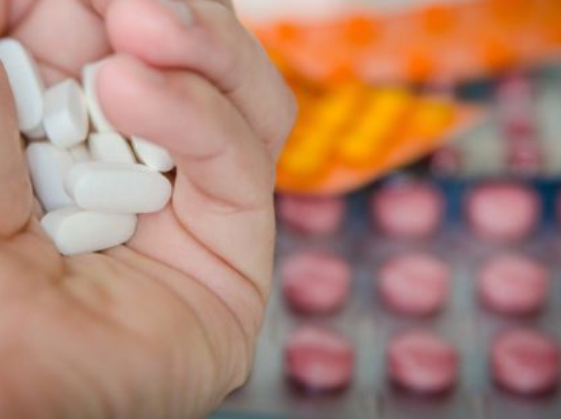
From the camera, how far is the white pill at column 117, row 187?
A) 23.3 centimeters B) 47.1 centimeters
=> A
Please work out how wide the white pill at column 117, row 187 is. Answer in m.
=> 0.008 meters.
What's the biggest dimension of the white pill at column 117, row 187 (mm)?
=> 17 millimeters.
